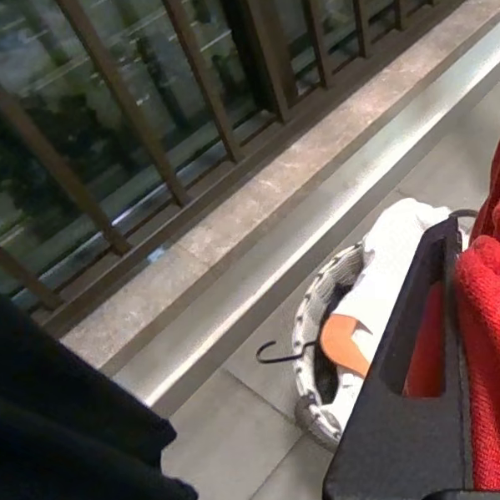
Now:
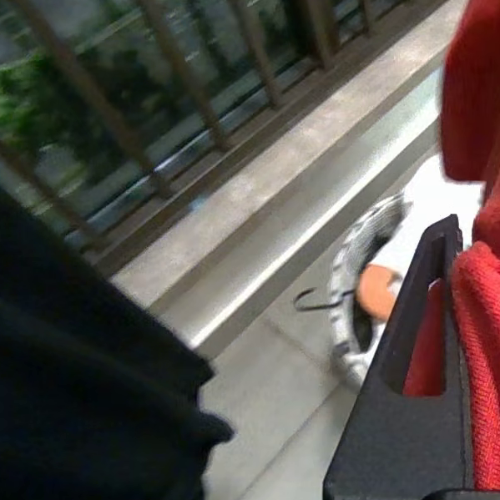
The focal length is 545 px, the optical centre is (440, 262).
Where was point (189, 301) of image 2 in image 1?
[144, 358]
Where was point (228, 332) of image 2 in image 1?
[185, 388]
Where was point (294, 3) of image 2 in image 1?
[251, 56]
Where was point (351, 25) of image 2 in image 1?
[307, 79]
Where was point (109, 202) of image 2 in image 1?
[62, 258]
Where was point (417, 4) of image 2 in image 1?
[372, 58]
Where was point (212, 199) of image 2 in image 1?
[170, 253]
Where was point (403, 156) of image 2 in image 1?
[361, 204]
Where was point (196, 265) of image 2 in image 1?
[153, 321]
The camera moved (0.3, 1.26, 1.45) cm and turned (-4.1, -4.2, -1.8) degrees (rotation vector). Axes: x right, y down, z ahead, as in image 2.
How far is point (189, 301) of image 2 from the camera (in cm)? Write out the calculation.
Match in image 1: (144, 358)
Lens distortion: small
Without the rotation = (144, 358) rotated by (4.1, 4.2, 1.8) degrees = (194, 307)
Shift in y = 307 - 301 = 6 px, too small to triangulate
Depth ≈ 97.0 cm
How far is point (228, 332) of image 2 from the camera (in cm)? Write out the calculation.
Match in image 1: (185, 388)
Lens distortion: small
Without the rotation = (185, 388) rotated by (4.1, 4.2, 1.8) degrees = (232, 337)
Shift in y = 337 - 332 = 5 px, too small to triangulate
Depth ≈ 110.0 cm
